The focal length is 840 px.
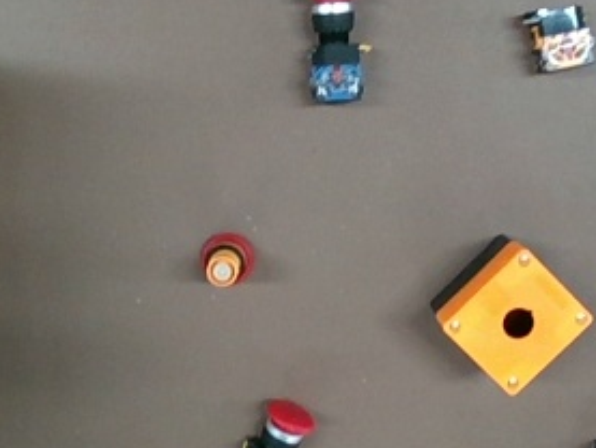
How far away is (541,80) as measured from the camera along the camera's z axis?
0.594m

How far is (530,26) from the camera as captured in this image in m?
0.586

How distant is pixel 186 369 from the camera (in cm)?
62.8

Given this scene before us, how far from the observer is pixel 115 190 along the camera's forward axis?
607 millimetres

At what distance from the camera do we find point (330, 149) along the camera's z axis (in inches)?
23.70

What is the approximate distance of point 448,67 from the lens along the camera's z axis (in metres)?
0.593

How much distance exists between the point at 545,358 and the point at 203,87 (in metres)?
0.303

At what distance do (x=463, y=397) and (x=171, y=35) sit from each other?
0.343 m

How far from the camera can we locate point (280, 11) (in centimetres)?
58.7

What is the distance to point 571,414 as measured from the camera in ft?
2.076

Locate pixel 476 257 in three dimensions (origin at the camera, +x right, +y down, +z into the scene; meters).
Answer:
(0.133, 0.025, 0.613)

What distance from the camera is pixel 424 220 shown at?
61.0cm

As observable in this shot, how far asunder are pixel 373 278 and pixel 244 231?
3.99 inches

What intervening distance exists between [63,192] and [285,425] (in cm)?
23.2

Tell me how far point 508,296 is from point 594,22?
0.207 meters

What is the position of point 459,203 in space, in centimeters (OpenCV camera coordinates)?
(11.9, -1.5, 60.8)

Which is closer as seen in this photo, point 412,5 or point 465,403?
point 412,5

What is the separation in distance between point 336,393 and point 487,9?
0.989 ft

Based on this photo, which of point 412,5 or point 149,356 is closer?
point 412,5

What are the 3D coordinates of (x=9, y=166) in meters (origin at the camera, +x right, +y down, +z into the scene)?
(-0.206, -0.041, 0.605)
